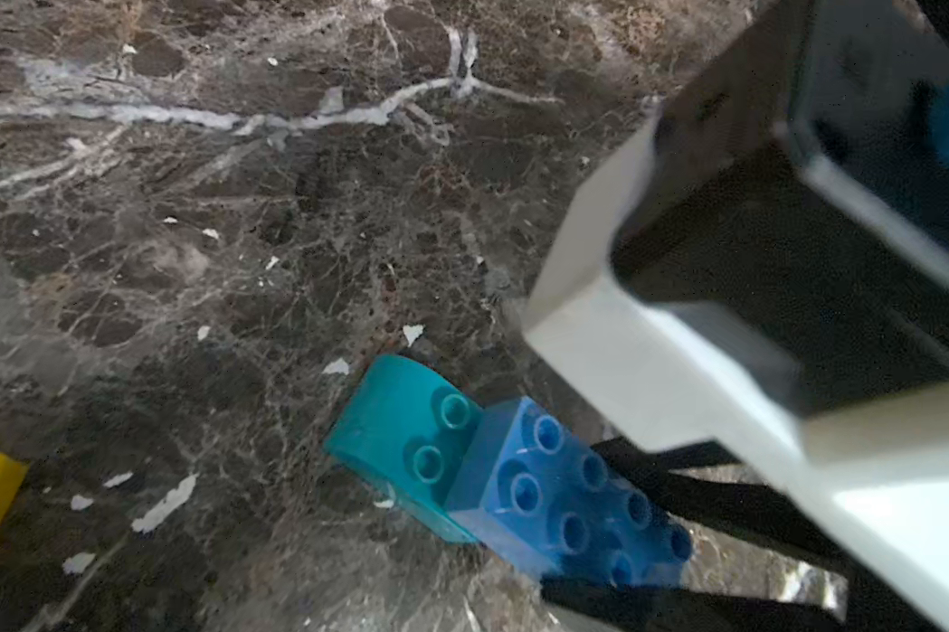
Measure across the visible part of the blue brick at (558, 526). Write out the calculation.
Actual size ≈ 3.3 cm
Endpoints: (523, 571), (606, 466)
Apparent size = sqrt((606 - 523)^2 + (571 - 466)^2) = 134 px
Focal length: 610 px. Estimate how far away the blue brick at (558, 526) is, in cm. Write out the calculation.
Distance = focal length * actual size / apparent size = 610 * 3.3 / 134 = 15.0 cm
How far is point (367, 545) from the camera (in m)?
0.175
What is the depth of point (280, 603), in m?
0.162
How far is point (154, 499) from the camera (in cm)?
15.9
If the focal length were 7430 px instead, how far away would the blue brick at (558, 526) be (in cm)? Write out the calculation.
Distance = focal length * actual size / apparent size = 7430 * 3.3 / 134 = 183.0 cm
